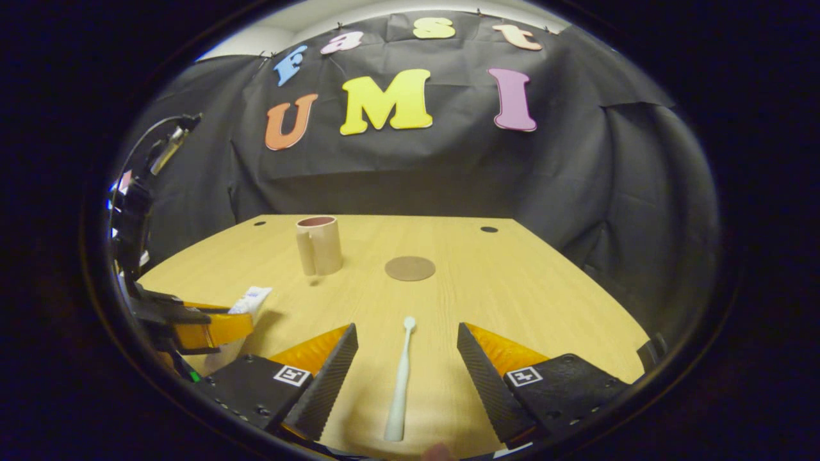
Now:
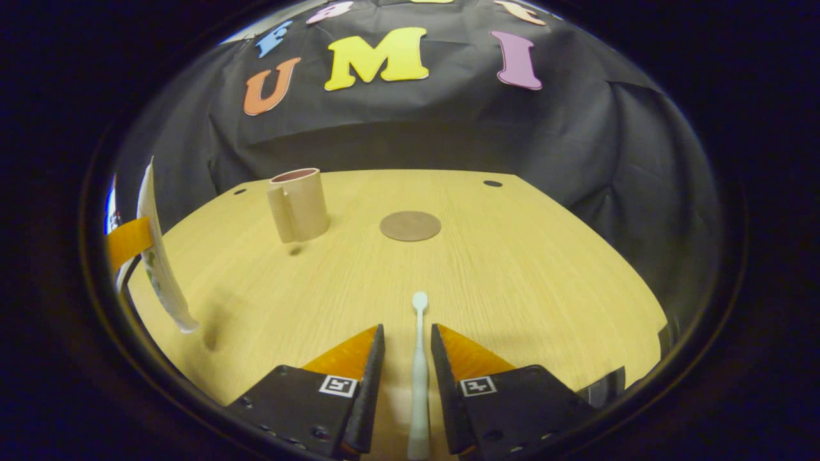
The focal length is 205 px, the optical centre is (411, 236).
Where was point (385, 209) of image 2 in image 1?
[390, 253]
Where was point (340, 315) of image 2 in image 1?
hidden
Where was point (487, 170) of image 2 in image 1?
[485, 215]
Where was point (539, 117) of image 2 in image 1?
[534, 158]
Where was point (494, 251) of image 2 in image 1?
[477, 290]
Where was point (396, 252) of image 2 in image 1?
[396, 289]
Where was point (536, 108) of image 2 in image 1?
[531, 149]
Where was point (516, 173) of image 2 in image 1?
[512, 217]
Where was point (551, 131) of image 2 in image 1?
[545, 173]
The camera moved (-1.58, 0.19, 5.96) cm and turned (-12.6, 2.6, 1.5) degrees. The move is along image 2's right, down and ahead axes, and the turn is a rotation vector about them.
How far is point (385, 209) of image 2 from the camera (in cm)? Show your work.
Same point in image 1: (390, 253)
Lens distortion: small
Corrected for the turn = (390, 253) rotated by (12.6, -2.6, -1.5) degrees = (380, 208)
Parallax in x = 380 − 385 = -5 px, too small to triangulate
Depth by eye ≈ 33.4 cm
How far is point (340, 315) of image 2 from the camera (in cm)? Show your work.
Same point in image 1: hidden, so can't triangulate
Depth by eye ≈ 14.7 cm
